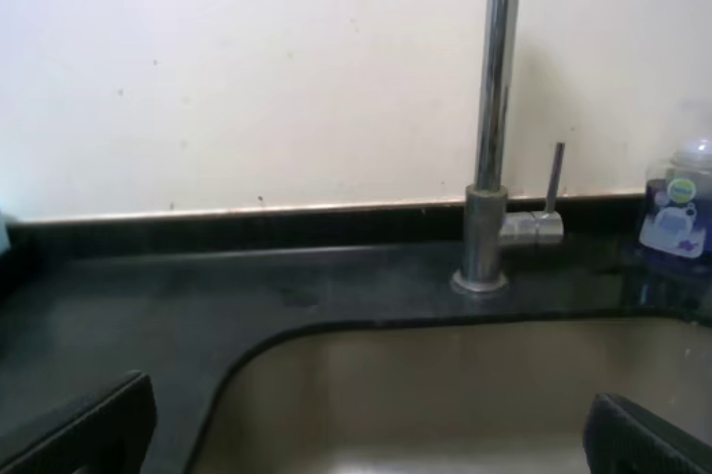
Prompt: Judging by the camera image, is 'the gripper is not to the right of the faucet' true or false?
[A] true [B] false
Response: A

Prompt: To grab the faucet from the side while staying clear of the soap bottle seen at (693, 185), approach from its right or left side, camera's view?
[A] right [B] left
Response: B

